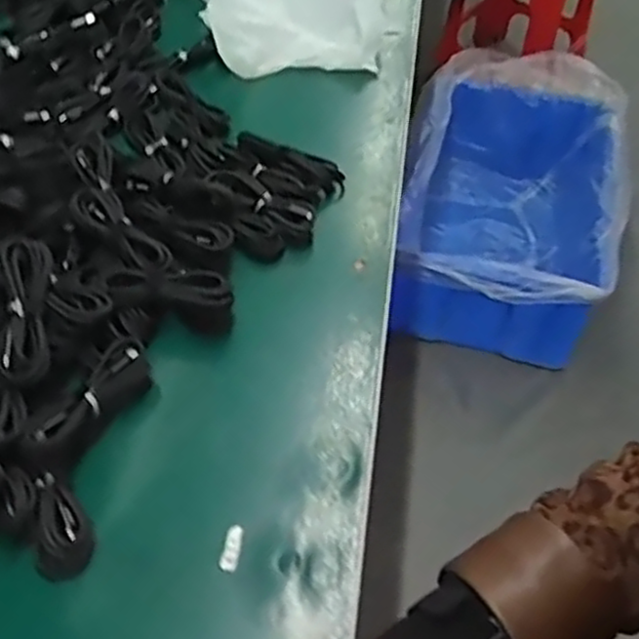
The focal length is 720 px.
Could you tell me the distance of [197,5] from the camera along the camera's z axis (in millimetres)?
881

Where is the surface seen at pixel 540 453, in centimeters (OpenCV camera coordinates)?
(42.6, 25.7, 138.2)

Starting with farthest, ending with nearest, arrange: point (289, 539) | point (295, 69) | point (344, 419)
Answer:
1. point (295, 69)
2. point (344, 419)
3. point (289, 539)

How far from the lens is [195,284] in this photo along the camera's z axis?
0.577 metres

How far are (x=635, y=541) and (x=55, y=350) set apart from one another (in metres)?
0.414

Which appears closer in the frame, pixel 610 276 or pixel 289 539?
pixel 289 539

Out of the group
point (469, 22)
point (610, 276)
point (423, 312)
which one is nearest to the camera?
point (610, 276)

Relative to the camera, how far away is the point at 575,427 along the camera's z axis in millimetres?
1404

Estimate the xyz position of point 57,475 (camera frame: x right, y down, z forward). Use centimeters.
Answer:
(-18.0, 10.7, 49.6)

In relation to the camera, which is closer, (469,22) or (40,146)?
(40,146)

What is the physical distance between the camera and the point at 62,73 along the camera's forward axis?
80.1 centimetres

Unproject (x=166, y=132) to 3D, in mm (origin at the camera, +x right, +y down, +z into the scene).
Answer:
(-154, -188, 727)

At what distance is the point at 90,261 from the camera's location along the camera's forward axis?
0.624 meters

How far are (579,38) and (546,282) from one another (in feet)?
3.403

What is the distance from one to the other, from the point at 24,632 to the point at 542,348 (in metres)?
1.116

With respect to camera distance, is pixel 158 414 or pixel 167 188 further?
pixel 167 188

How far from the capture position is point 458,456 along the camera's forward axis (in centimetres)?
134.6

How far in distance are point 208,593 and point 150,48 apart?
601 mm

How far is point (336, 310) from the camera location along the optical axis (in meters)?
0.634

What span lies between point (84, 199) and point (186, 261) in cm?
10.1

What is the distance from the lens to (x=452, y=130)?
168.8 cm

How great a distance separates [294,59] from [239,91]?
0.071 meters

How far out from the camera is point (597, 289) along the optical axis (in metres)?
1.253
